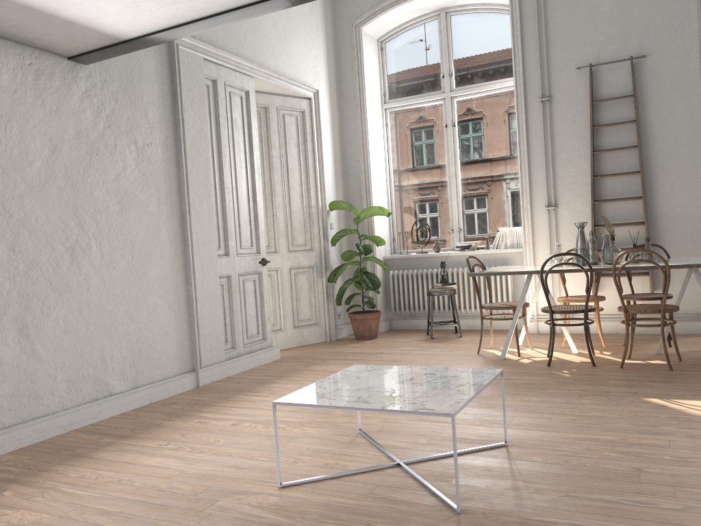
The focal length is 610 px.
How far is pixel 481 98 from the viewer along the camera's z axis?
24.0ft

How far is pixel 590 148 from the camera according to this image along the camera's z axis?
6238 millimetres

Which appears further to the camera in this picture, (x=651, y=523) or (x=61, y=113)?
(x=61, y=113)

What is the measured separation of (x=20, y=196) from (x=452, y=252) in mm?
4824

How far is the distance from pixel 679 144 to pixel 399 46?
11.7ft

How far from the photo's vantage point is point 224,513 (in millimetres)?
2515

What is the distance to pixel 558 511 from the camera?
233 cm

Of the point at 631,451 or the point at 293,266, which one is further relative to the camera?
the point at 293,266

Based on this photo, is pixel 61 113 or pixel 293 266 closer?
pixel 61 113

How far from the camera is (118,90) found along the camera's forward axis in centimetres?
445

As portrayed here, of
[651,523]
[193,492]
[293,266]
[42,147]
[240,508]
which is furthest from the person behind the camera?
[293,266]

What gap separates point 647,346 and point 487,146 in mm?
3036

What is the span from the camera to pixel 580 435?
10.5 ft

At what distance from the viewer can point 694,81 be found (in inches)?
232

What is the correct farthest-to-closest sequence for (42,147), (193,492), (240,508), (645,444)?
(42,147) → (645,444) → (193,492) → (240,508)

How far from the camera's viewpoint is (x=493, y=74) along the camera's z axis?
7244 millimetres

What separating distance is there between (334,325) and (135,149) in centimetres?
332

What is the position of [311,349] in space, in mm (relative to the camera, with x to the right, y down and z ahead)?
(-419, 881, 6573)

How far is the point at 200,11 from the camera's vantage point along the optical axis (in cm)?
345

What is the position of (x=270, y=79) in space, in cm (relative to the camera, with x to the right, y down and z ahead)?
(-82, -193, 623)

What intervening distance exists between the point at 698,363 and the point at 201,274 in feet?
13.3

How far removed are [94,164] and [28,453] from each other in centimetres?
194

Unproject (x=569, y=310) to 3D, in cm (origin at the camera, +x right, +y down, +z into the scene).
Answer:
(176, 34, 488)
